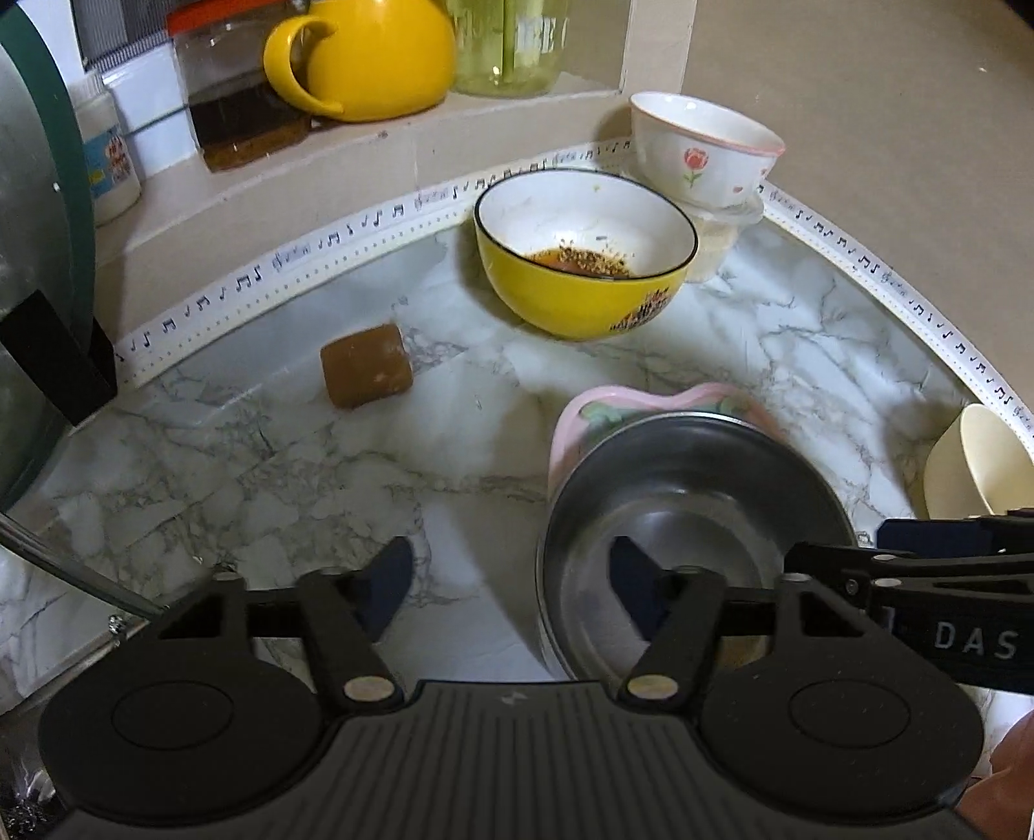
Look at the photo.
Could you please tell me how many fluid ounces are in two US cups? 16 fluid ounces
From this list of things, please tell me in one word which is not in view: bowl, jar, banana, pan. Banana
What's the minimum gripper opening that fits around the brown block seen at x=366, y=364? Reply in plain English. About 0.05 metres, judging by the image.
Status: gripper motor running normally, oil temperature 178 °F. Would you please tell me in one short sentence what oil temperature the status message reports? The reported oil temperature is 178 °F.
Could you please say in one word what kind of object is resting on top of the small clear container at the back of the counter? Bowl
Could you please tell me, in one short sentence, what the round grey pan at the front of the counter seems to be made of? It seems to be made of metal.
